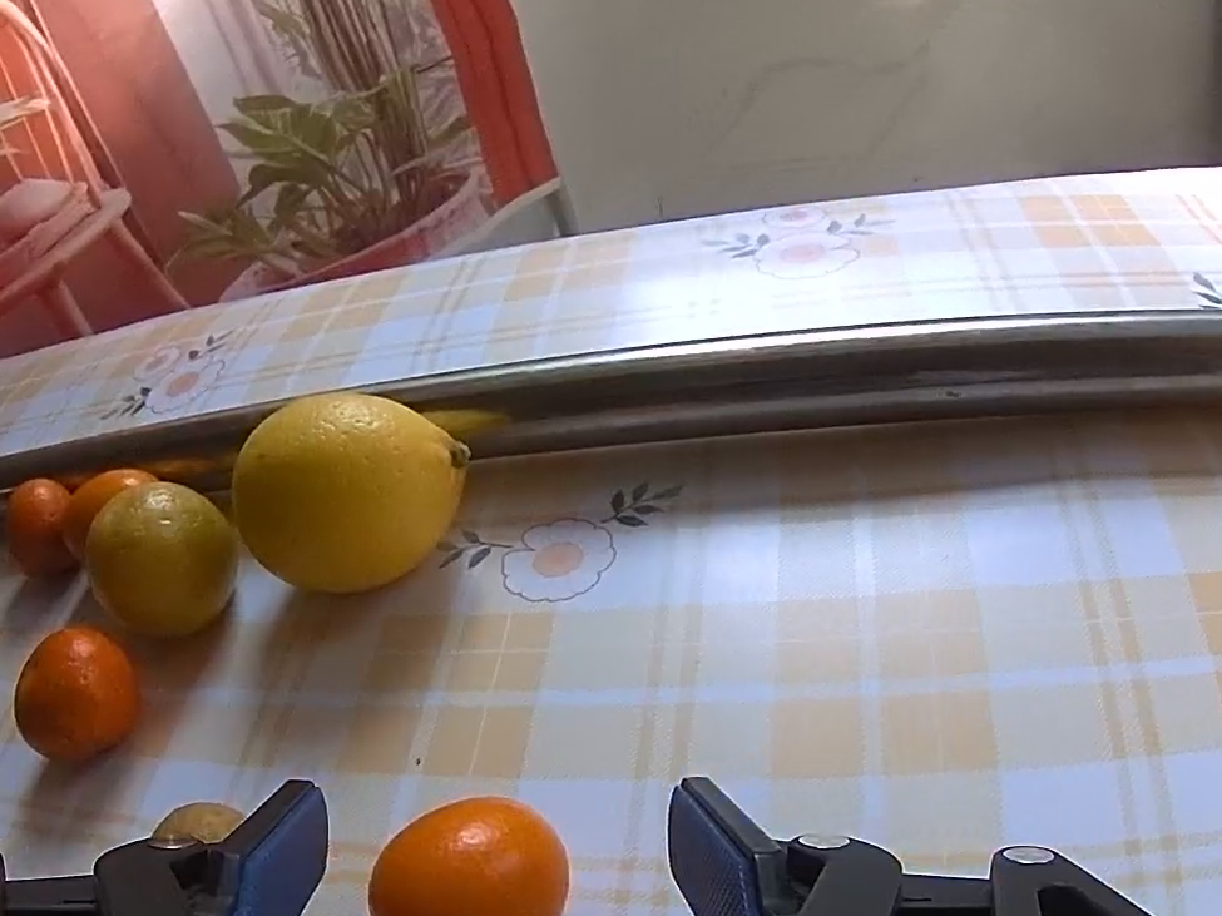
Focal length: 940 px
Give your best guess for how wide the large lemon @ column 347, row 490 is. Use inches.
about 2.4 inches
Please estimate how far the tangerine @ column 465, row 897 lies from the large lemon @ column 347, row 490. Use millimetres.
about 113 millimetres
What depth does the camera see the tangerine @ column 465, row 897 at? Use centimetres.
about 16.3 centimetres
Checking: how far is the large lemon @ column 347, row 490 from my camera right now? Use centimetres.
about 23.5 centimetres
